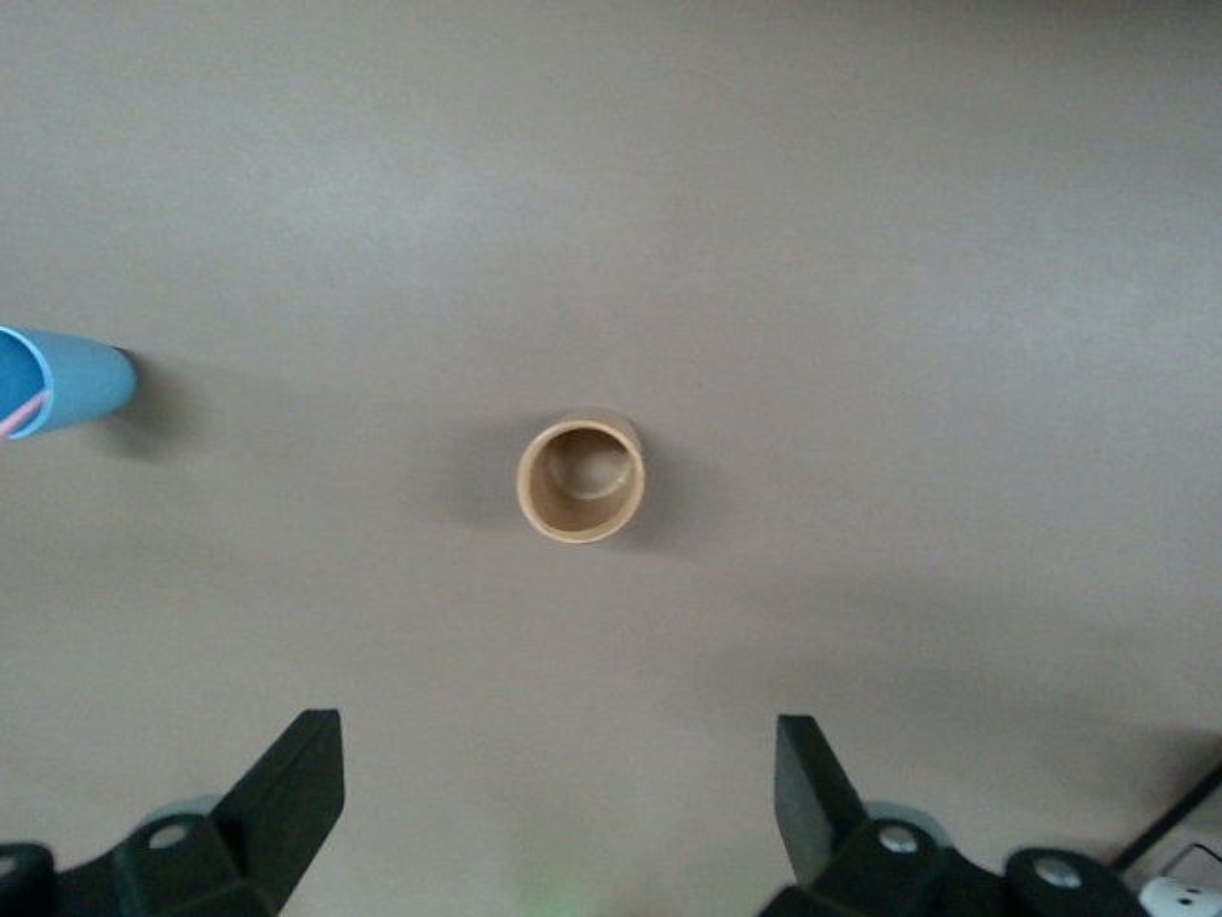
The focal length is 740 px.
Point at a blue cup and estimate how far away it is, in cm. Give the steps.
Location: (62, 381)
Opposite edges: (68, 335), (68, 425)
Apparent size = 425 − 335 = 90 px
Actual size ≈ 6.8 cm
Depth = focal length × actual size ÷ apparent size = 740 × 6.8 ÷ 90 = 55.9 cm
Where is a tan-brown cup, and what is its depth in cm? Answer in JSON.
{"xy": [583, 480], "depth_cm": 59.4}
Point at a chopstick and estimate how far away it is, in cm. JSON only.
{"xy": [23, 409], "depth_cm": 49.9}
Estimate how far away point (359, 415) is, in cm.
60.1
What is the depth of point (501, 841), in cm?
65.5
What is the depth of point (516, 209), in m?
0.572
